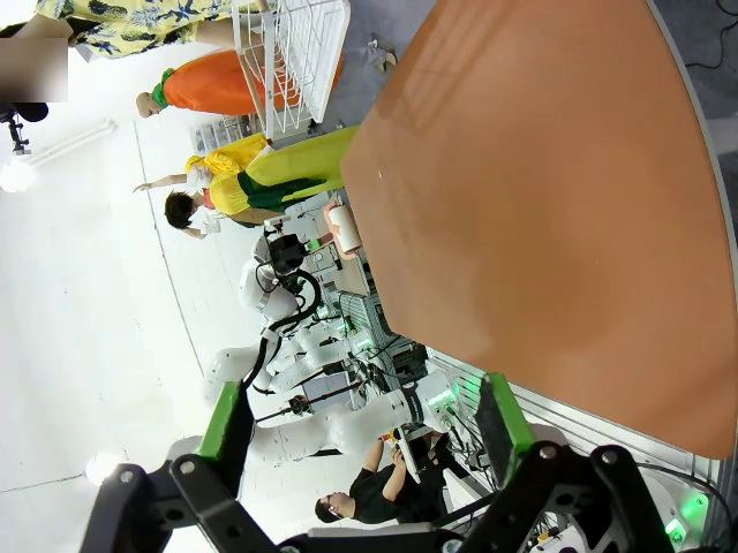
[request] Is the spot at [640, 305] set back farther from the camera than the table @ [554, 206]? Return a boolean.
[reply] False
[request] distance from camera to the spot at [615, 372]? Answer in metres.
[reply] 0.419 m.
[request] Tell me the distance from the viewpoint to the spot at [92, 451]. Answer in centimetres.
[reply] 377.2 cm.
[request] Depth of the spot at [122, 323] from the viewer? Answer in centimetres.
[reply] 413.4 cm.
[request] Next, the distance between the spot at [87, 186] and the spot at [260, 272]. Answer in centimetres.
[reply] 449.9 cm.
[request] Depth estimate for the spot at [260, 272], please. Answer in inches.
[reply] 45.5 in.
